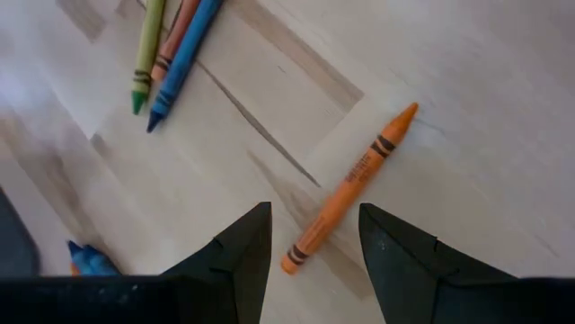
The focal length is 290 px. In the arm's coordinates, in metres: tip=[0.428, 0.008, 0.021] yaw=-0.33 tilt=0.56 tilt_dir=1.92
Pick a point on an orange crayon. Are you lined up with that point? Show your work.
Orange crayon: at (350, 188)
Going straight down, the gripper lands at: (329, 211)
Error right in the image: about 0.009 m
Error up in the image: about 0.011 m
Image right, in the arm's axes = (cos(yaw), sin(yaw)) = (cos(-0.33), sin(-0.33)) = (0.946, -0.324)
Image up, in the arm's axes = (-sin(yaw), cos(yaw)) = (0.324, 0.946)
Move = error right * image right + error up * image up = 0.009 * (0.946, -0.324) + 0.011 * (0.324, 0.946) = (0.012, 0.007) m
Target = tip + move = (0.428, 0.008) + (0.012, 0.007) = (0.440, 0.015) m
Length of the move = sqrt(0.012^2 + 0.007^2) = 0.014 m
Lined up (within 0.02 m)? 0.014 < 0.02, so yes
